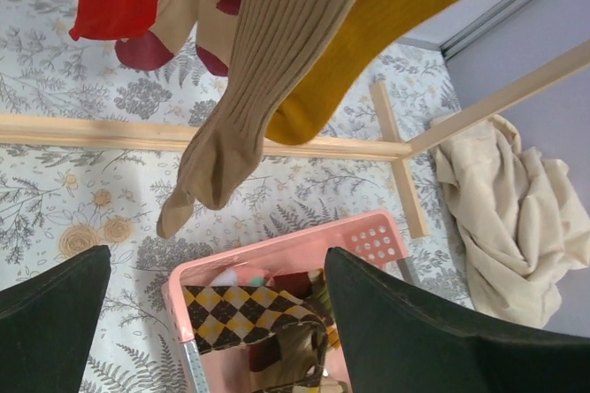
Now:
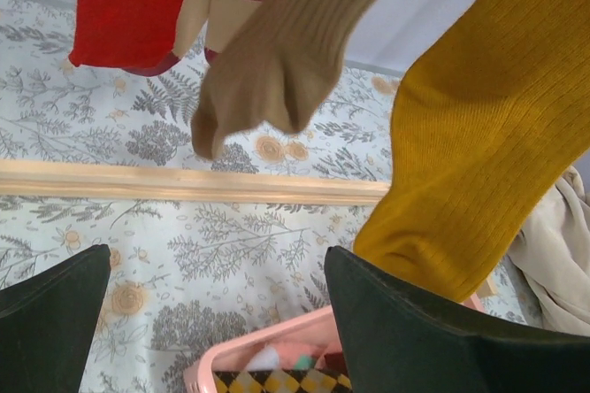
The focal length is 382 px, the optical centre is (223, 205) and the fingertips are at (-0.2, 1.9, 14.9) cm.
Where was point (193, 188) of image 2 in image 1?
[172, 140]
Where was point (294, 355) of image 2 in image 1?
[249, 276]
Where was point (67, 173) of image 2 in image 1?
[66, 127]
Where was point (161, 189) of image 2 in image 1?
[145, 141]
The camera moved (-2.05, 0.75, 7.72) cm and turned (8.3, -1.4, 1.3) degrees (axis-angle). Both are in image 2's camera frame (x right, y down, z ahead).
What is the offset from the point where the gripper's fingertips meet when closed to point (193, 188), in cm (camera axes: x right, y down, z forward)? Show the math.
Same point in image 1: (172, 140)
Lens distortion: small, but the point shifts too little to triangulate reliably
Estimated depth ≈ 37.8 cm
Right of the camera = (x − centre x) × depth / focal length = (193 − 223) × 37.8 / 382 = -3.0 cm
Down from the camera = (y − centre y) × depth / focal length = (188 − 205) × 37.8 / 382 = -1.7 cm
Offset = (right, down, depth) − fingertips = (-3.0, -1.7, 37.8) − (-0.2, 1.9, 14.9) = (-2.8, -3.6, 22.9) cm
Between the fingers? no
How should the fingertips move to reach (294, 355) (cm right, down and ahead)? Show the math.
Same point in image 1: (249, 276)
Lens distortion: small
Without the rotation = (249, 276) rotated by (-8.3, 1.4, -1.3) degrees = (262, 335)
Shift in x = 262 − 294 = -32 px
Pixels from centre = 262 − 223 = 39 px
Depth = (focal length × move right − pixels from centre × move ahead) / shift = (382 × (-2.05) − 39 × 7.72) / (-32) = (-783.1 − 301.08) / (-32) = -1084.18 / (-32) = 33.9 cm
Right of the camera = (x − centre x) × depth / focal length = (294 − 223) × 33.9 / 382 = 6.3 cm
Down from the camera = (y − centre y) × depth / focal length = (355 − 205) × 33.9 / 382 = 13.3 cm
Offset = (right, down, depth) − fingertips = (6.3, 13.3, 33.9) − (-0.2, 1.9, 14.9) = (6.5, 11.4, 19.0) cm
Between the fingers? no
